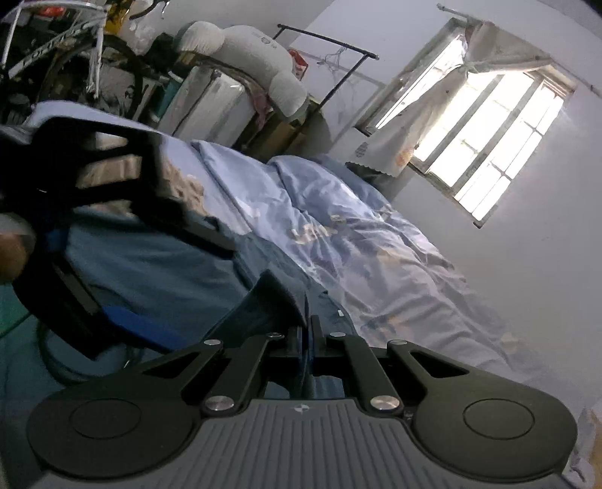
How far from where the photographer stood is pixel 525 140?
107.2 cm

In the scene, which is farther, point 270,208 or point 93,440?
point 270,208

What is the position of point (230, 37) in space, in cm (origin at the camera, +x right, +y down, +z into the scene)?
(-34.3, -106.9, 104.9)

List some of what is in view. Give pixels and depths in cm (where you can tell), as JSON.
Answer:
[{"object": "light blue duvet", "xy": [358, 241], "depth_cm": 92.6}, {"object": "black cable", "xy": [58, 365]}, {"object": "dark blue garment", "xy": [162, 278], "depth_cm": 35.0}, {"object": "white cushion", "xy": [245, 49], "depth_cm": 109.1}, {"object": "bright window", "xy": [485, 135]}]

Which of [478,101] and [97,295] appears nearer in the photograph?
[97,295]

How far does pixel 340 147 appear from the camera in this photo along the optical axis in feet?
5.19

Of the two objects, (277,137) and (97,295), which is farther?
(277,137)

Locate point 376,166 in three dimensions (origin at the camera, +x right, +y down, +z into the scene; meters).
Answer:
(0.376, -0.436, 1.315)

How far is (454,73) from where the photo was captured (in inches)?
44.22

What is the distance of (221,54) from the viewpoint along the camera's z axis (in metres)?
1.09

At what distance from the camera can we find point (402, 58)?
137.8 centimetres

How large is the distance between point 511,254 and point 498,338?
1.406 feet

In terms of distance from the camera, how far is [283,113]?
122.3 centimetres

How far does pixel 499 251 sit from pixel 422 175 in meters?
0.55

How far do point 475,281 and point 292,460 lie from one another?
132.1cm

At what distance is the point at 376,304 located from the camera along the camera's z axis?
2.532ft

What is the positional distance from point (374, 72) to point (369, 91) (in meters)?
0.16

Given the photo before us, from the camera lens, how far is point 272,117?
4.682 ft
